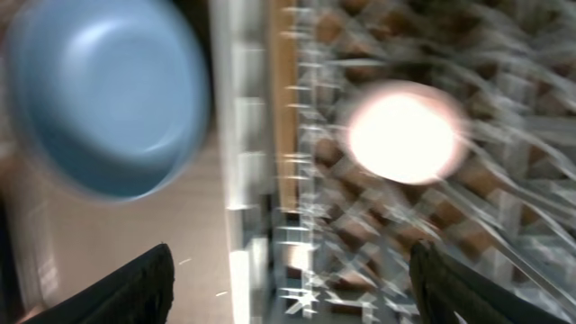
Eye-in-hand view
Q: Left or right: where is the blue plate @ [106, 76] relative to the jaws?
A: left
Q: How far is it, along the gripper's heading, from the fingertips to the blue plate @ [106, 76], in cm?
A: 24.8
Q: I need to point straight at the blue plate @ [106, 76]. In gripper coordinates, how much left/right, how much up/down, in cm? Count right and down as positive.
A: (-19.4, -2.5)
